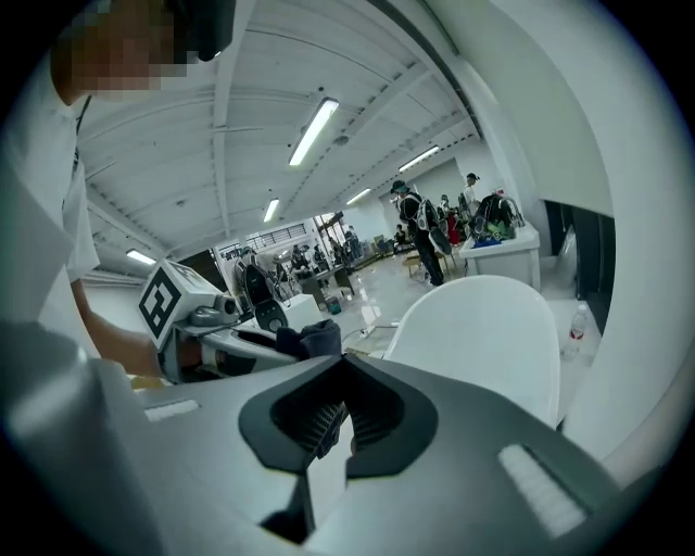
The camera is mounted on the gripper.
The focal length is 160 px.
Which one's nearer, point (304, 352) or point (363, 330)?

Point (304, 352).

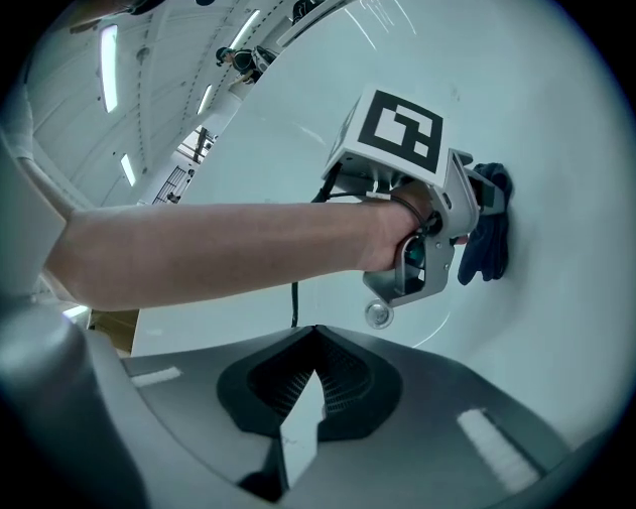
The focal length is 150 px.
Which one's nearer, point (192, 185) or point (351, 264)?

Point (351, 264).

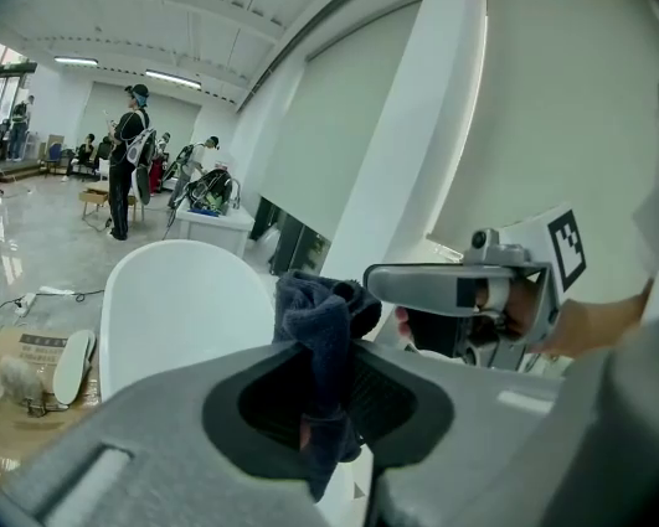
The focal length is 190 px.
Which one's nearer, point (422, 150) or point (422, 341)?

Point (422, 341).

